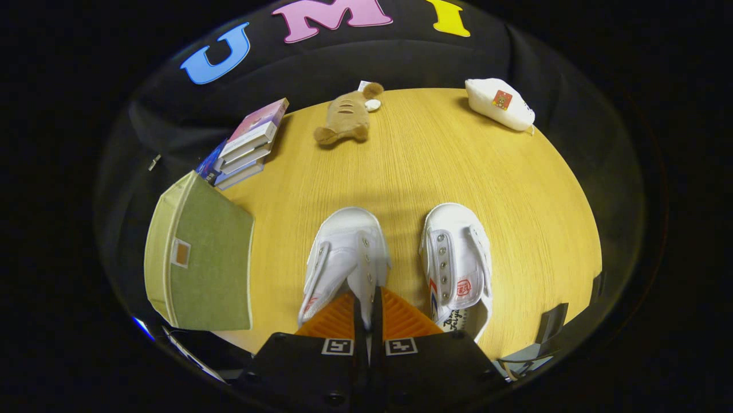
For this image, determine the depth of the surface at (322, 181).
About 13.6 in from the camera.
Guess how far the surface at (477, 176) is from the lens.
It's roughly 11.3 in from the lens.
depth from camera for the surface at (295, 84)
19.0 in.
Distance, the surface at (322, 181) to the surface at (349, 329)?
Close to 12.2 in.
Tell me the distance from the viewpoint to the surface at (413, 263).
About 9.6 in from the camera.
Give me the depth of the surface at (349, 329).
That's 3.3 in.
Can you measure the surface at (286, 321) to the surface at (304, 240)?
Straight line: 6.4 in.
